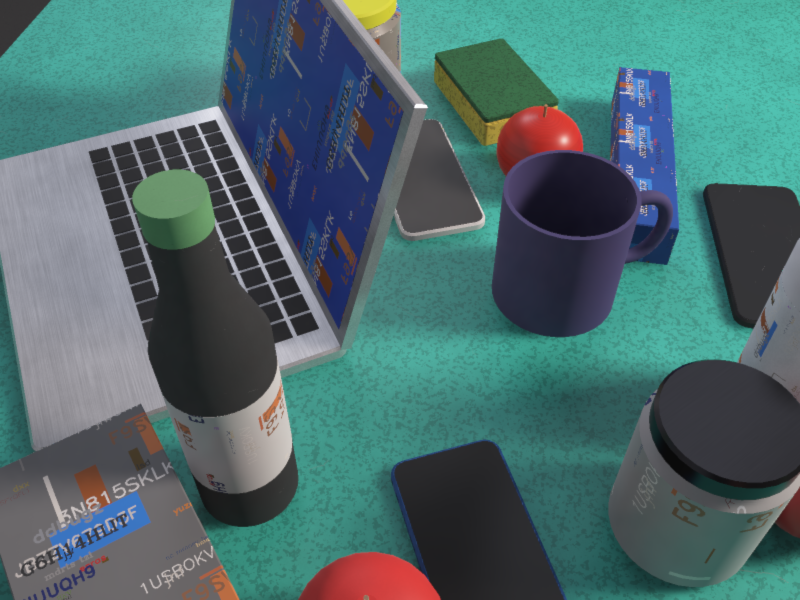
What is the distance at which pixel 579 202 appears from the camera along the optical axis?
59.6cm

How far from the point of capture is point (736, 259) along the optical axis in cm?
61.9

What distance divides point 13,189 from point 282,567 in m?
0.399

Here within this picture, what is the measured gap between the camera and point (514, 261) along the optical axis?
0.549 m

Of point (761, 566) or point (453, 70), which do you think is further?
point (453, 70)

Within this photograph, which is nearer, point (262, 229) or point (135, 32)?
point (262, 229)

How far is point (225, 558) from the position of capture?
0.472 metres

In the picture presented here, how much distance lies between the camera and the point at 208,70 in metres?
0.804

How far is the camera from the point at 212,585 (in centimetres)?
40.1

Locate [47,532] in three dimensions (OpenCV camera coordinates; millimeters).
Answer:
(-179, 118, 419)

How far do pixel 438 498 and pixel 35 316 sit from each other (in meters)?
0.311

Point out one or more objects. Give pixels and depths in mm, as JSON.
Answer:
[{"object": "mug", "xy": [563, 267], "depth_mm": 528}, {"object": "laptop", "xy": [275, 196], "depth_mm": 638}]

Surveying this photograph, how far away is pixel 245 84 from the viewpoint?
672 mm

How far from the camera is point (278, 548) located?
18.72 inches

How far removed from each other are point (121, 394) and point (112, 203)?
19.1 centimetres

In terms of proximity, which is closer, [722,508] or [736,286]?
[722,508]

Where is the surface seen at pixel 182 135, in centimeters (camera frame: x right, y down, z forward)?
(-18.8, -14.2, 71.4)

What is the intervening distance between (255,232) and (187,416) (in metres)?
0.255
